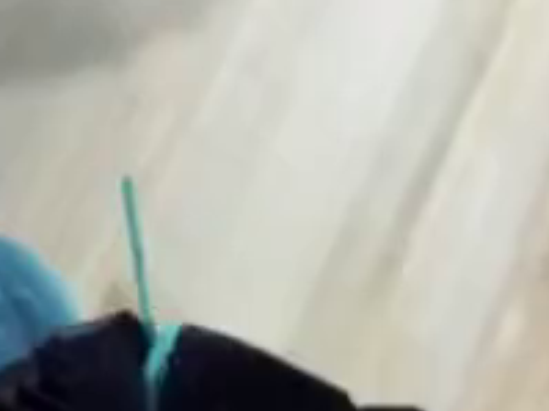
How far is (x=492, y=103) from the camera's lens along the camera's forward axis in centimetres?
47.5

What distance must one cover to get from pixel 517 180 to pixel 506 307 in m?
0.061

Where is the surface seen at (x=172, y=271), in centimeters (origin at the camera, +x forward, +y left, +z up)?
(33.7, 3.4, -2.2)

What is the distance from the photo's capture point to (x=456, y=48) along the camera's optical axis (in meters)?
0.449

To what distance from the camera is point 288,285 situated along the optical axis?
15.07 inches

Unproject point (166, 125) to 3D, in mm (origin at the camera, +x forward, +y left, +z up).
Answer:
(330, 35, 26)

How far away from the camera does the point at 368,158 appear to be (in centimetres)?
41.2

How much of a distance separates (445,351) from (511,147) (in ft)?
0.332

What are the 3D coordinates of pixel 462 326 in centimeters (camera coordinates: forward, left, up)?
(47.6, -8.5, -5.6)

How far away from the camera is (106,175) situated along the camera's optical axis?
0.313 m

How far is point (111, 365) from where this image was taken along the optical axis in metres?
0.162

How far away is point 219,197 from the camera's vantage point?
0.351 meters

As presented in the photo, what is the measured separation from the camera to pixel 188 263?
343mm

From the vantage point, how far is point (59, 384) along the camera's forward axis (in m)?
0.158

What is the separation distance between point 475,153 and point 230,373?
324 millimetres

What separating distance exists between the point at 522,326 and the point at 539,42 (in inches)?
5.43

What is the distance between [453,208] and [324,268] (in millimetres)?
89
